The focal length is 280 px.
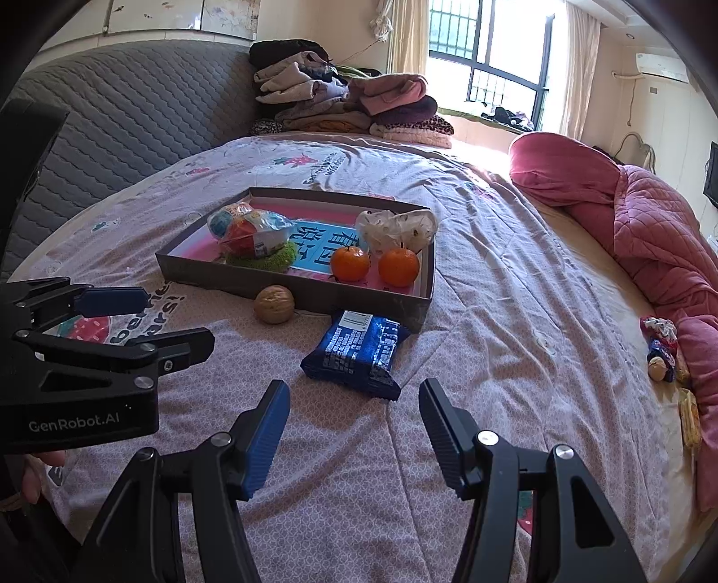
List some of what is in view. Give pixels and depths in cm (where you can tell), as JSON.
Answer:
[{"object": "blue snack packet", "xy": [356, 354], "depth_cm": 18.1}, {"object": "walnut", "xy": [273, 304], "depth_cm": 21.5}, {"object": "pink quilt", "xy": [637, 215]}, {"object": "crumpled white bag", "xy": [395, 228], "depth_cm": 26.6}, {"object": "shallow cardboard box", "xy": [321, 297], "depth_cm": 23.0}]

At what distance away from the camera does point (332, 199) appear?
39.7 cm

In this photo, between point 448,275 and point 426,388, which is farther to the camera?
point 448,275

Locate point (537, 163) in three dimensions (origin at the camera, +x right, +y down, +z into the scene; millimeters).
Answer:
(541, -449, 599)

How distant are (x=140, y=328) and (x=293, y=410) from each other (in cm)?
17.5

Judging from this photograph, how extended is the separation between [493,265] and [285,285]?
25.5 centimetres

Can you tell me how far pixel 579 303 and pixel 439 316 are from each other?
0.209 meters

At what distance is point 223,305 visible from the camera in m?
0.238

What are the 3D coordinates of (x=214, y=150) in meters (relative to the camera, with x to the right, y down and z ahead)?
(-0.479, -0.555, 0.721)

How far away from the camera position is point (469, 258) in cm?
33.5

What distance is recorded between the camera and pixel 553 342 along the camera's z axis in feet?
0.742

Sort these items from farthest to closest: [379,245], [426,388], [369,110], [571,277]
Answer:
[369,110]
[571,277]
[379,245]
[426,388]

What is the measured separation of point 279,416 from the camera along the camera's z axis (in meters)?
0.101

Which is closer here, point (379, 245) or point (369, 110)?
point (379, 245)

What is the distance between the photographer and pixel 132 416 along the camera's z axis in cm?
6.2

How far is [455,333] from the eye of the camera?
0.767 ft

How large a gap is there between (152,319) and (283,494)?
20.2cm

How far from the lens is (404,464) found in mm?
148
